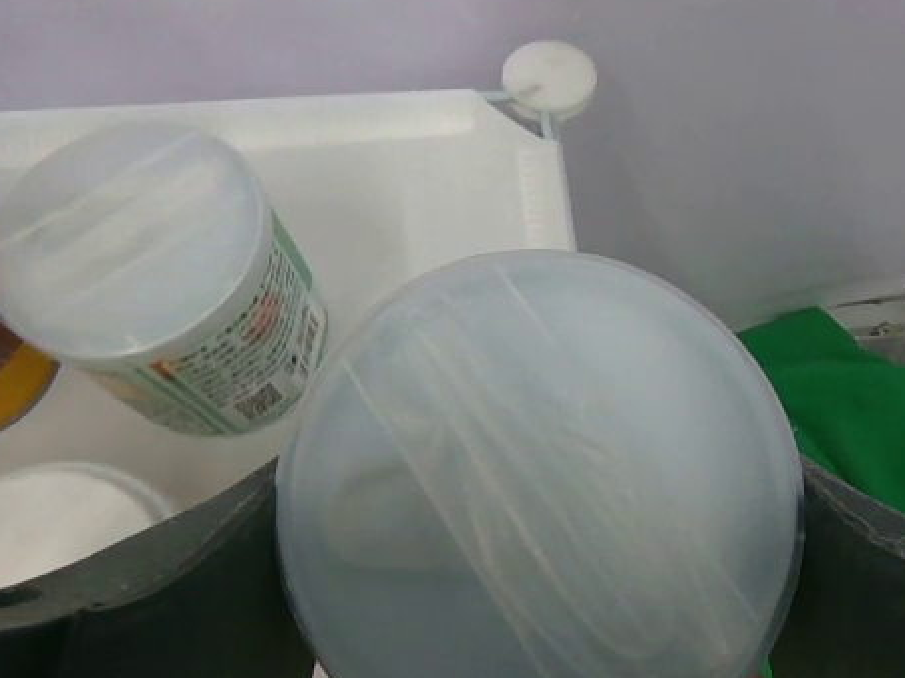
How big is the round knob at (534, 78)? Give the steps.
True size ≈ 3.5 cm
Edges: (502, 76), (595, 82)
Apparent size = sqrt((595 - 502)^2 + (82 - 76)^2) = 93 px
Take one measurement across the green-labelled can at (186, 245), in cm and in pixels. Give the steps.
True size ≈ 6.6 cm
Edges: (98, 383), (243, 159)
Apparent size = sqrt((243 - 98)^2 + (383 - 159)^2) = 267 px
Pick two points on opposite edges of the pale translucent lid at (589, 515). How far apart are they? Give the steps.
True size ≈ 7.4 cm
Edges: (277, 515), (800, 515)
Apparent size = 800 - 277 = 523 px
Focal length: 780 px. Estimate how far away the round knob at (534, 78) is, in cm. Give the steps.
Depth = focal length * true size / apparent size = 780 * 3.5 / 93 = 29.4 cm
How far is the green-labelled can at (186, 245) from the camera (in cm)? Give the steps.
Depth = focal length * true size / apparent size = 780 * 6.6 / 267 = 19.3 cm
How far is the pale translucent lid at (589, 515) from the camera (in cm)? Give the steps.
Depth = focal length * true size / apparent size = 780 * 7.4 / 523 = 11.0 cm
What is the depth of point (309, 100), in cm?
29.0
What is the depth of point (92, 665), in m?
0.067
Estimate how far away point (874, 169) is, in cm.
46.5
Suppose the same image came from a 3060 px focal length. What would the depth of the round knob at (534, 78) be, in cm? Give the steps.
Depth = focal length * true size / apparent size = 3060 * 3.5 / 93 = 115.2 cm
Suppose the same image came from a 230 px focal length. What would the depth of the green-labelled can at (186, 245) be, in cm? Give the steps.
Depth = focal length * true size / apparent size = 230 * 6.6 / 267 = 5.7 cm
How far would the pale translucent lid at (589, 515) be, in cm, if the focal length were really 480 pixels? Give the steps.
Depth = focal length * true size / apparent size = 480 * 7.4 / 523 = 6.8 cm
